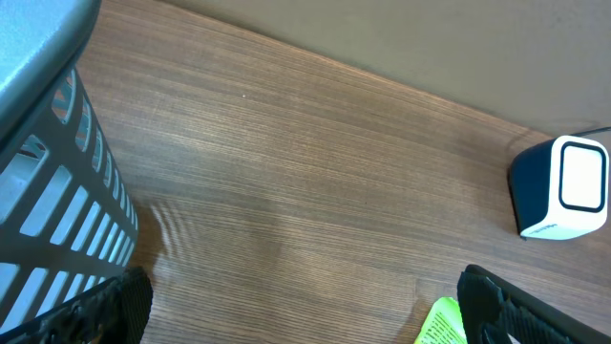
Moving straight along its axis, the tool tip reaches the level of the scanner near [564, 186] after 25.7 cm.
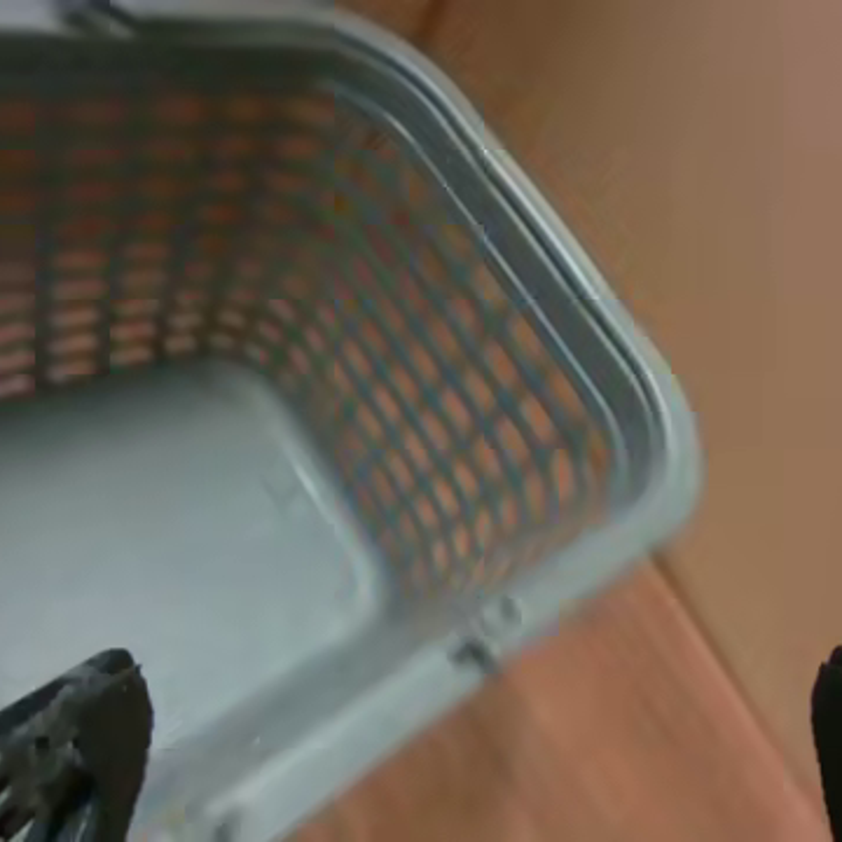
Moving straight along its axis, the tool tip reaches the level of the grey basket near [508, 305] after 26.0 cm.
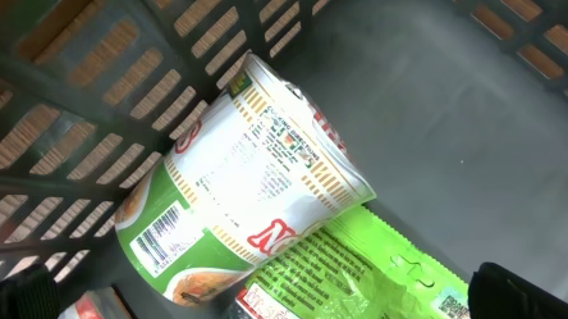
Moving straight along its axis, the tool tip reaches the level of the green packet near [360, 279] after 10.5 cm.
